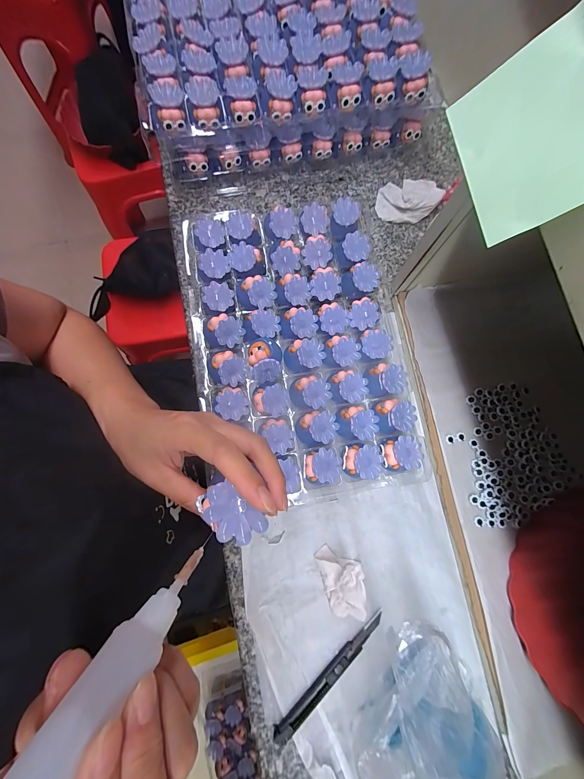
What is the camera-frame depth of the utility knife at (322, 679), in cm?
30.0
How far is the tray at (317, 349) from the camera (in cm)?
35.5
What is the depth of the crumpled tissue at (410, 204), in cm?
42.0
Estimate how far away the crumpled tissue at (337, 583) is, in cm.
31.6
